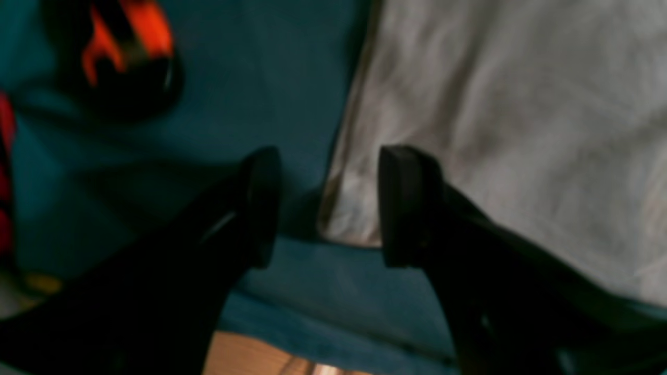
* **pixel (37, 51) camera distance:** 13.4 centimeters
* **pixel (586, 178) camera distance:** 15.1 centimeters
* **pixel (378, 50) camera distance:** 14.9 centimeters
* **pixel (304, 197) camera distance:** 14.3 centimeters
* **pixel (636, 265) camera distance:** 15.1 centimeters
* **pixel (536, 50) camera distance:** 15.4 centimeters
